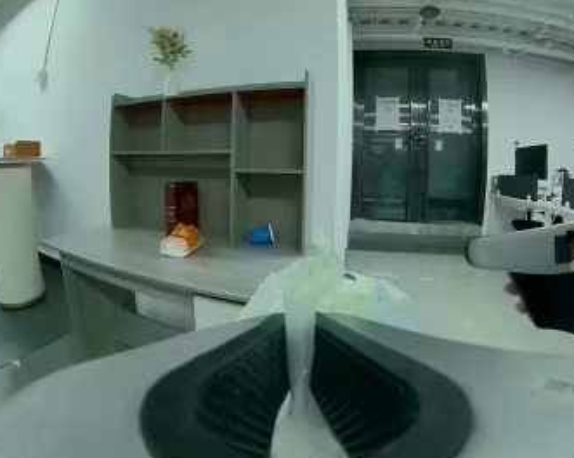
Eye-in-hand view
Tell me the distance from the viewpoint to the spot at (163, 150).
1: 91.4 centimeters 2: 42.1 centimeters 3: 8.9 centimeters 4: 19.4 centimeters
1
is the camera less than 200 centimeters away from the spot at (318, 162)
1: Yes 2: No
1
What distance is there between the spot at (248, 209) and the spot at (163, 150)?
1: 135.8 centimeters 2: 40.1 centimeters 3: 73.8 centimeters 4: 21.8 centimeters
2
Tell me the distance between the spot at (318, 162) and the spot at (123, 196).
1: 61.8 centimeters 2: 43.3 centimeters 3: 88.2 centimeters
3
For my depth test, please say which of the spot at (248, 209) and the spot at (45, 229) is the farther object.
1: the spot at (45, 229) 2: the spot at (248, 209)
1
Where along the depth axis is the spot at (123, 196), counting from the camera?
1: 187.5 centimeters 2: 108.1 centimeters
2
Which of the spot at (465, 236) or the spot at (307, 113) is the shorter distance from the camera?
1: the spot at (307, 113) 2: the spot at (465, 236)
1
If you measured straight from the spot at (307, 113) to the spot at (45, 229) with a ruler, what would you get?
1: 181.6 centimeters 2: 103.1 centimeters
1
